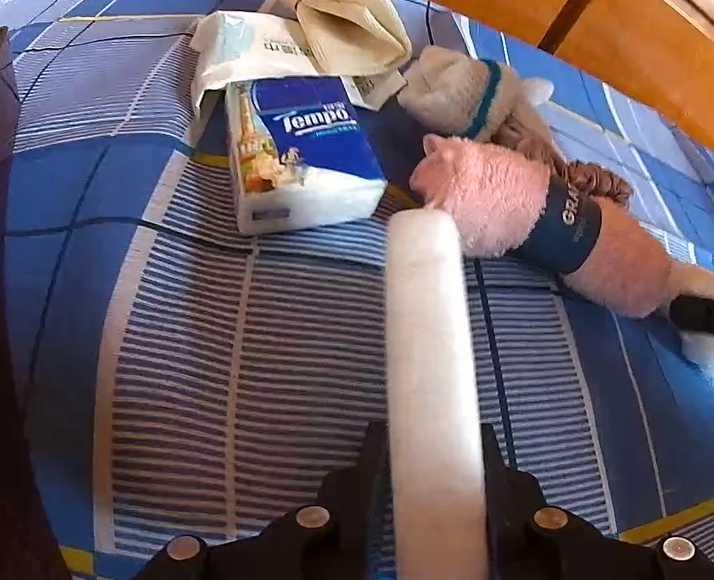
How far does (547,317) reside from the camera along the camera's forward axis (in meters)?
0.17

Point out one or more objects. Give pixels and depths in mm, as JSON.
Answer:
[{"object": "blue checked bedspread", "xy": [263, 367], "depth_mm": 131}, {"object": "pink rolled towel", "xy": [526, 208], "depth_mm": 151}, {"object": "cream cloth", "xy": [353, 28], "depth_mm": 200}, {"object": "Tempo tissue pack", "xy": [304, 152], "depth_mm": 150}]

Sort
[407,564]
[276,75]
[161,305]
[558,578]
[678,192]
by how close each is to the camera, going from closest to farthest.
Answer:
[558,578], [407,564], [161,305], [276,75], [678,192]

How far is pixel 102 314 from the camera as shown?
12.6 cm

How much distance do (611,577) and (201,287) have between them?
14.0cm

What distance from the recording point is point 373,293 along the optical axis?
0.16 meters

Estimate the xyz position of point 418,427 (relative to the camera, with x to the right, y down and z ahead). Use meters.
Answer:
(0.013, 0.030, 0.088)

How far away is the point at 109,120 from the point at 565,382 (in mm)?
243

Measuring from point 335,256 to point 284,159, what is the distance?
0.04 meters

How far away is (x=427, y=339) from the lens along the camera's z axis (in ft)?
0.32

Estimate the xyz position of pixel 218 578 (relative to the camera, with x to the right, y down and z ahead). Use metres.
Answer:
(-0.028, 0.052, 0.063)

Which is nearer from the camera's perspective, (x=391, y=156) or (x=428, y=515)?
(x=428, y=515)

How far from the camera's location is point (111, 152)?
0.533ft

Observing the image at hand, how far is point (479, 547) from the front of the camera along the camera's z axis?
7.3cm

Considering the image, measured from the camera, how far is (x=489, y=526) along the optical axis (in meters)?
0.07

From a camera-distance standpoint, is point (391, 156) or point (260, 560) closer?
point (260, 560)

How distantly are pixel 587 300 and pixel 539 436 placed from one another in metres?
0.08

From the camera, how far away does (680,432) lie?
0.16 metres
